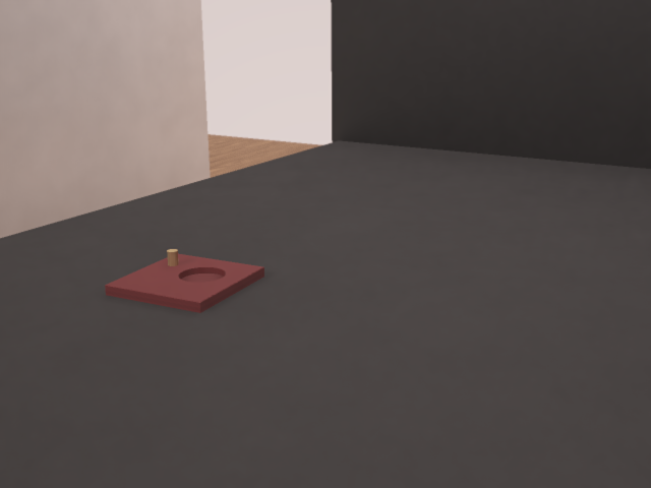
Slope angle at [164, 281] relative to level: 0°
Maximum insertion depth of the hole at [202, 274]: 5 mm
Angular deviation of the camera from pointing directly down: 73°
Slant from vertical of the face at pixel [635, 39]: 0°
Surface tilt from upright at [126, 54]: 0°
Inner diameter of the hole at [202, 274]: 36 mm
